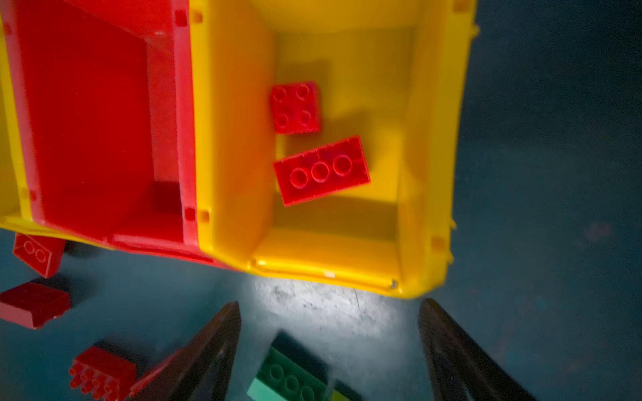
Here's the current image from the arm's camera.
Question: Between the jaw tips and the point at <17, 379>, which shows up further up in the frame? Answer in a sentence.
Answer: In the frame, the jaw tips appear further up.

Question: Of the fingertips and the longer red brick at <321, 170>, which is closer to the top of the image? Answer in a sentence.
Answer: The longer red brick at <321, 170> is closer to the top edge than the fingertips.

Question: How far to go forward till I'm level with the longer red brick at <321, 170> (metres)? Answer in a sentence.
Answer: Ignoring sideways offset, the longer red brick at <321, 170> is ahead of the fingertips along the approach axis by 0.082 metres.

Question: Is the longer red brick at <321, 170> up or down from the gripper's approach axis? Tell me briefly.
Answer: It's up in the gripper's frame.

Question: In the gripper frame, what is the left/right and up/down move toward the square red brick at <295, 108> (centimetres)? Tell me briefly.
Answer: You'd move 2.2 centimetres left and 6.8 centimetres up.

